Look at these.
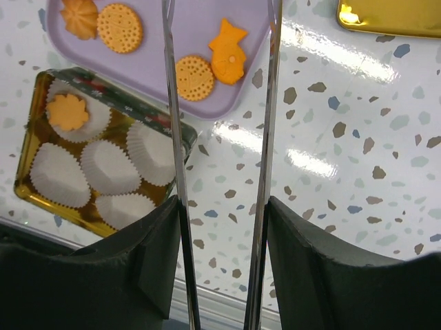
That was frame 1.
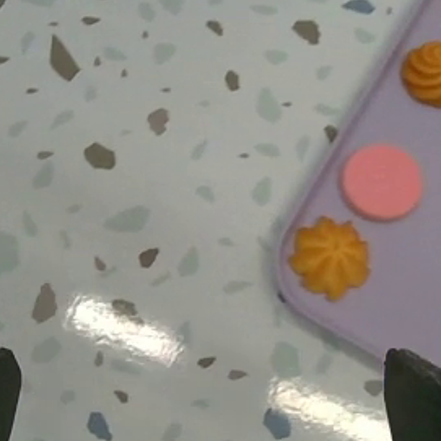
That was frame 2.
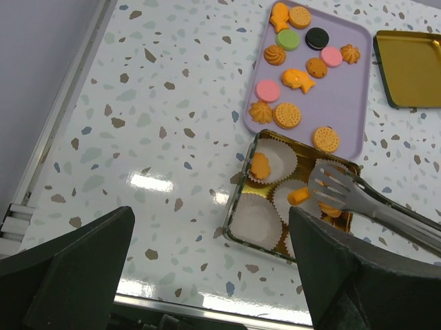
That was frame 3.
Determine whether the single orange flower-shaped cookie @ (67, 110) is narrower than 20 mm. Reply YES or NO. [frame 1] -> NO.
